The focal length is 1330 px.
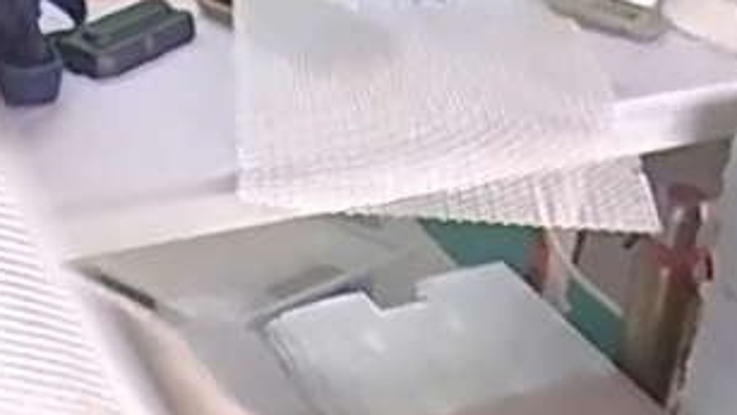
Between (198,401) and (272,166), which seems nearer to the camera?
(198,401)

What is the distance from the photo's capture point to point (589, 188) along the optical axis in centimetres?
89.0

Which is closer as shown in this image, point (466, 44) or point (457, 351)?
point (466, 44)

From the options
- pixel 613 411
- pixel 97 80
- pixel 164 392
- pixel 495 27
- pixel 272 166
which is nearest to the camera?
pixel 164 392

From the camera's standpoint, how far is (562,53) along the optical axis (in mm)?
1012

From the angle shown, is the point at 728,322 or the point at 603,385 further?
the point at 603,385

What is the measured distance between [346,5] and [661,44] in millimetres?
260

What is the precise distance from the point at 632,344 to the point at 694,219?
0.184 meters

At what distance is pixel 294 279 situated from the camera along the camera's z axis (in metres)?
1.461

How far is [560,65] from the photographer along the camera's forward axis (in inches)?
39.73

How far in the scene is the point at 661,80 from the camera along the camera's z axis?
1111 mm

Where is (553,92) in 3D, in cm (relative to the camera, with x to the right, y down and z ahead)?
(13.9, -8.6, 101.2)

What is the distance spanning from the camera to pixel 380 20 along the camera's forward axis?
108.4 cm

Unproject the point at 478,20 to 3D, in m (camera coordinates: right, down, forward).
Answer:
(0.086, -0.147, 1.056)

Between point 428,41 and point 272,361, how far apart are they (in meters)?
0.349

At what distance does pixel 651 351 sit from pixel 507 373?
14.7 centimetres

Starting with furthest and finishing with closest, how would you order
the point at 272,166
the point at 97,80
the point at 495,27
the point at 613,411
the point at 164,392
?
the point at 613,411 → the point at 495,27 → the point at 97,80 → the point at 272,166 → the point at 164,392

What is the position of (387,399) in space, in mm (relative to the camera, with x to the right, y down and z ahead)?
(19, 192, 1328)

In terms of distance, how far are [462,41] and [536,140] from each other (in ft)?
0.372

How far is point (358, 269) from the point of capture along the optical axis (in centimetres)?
146.3

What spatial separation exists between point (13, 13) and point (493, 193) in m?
0.339

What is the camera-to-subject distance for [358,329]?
1.349 m

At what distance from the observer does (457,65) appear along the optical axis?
1.063 metres
